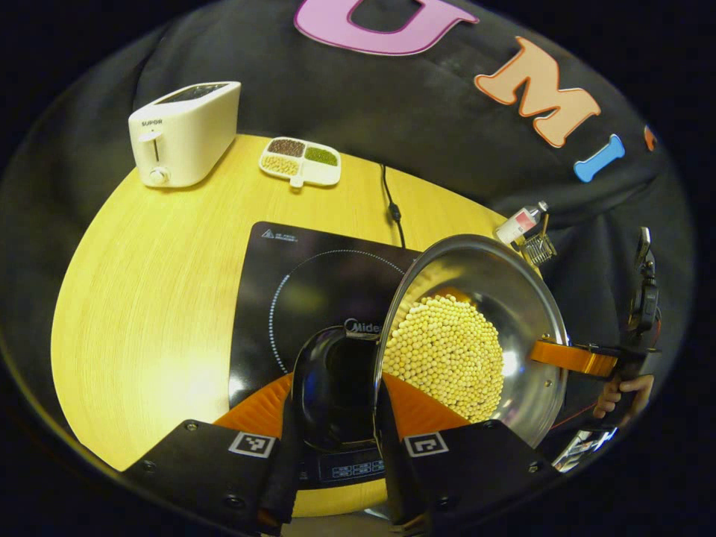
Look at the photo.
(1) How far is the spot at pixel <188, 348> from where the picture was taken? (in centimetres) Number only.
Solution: 18.3
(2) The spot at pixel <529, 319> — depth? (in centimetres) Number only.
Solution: 21.7
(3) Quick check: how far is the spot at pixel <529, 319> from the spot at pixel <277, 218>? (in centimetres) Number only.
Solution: 36.1
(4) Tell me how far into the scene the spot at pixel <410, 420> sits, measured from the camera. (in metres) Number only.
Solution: 0.080
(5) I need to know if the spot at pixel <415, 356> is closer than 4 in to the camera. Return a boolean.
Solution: false
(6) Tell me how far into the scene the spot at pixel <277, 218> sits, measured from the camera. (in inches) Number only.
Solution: 12.6
